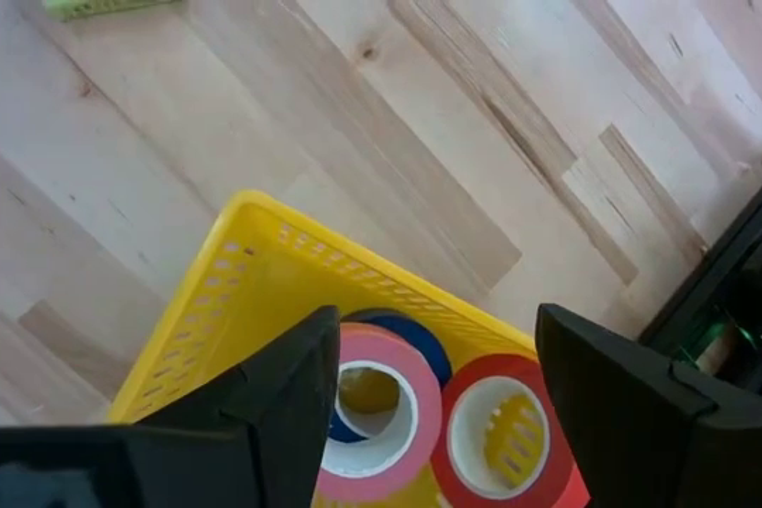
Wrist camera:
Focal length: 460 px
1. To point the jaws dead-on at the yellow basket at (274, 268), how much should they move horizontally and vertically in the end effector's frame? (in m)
Move 0.068 m to the left and 0.022 m down.
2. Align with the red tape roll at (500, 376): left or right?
Right for the red tape roll at (500, 376).
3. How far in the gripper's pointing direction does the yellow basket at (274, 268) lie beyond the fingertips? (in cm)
I'd say 9.2 cm.
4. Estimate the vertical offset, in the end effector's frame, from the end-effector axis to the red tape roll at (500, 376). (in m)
The up/down move of the end effector in its own frame that lines it up with the red tape roll at (500, 376) is 0.051 m down.
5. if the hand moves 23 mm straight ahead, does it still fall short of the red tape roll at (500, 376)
yes
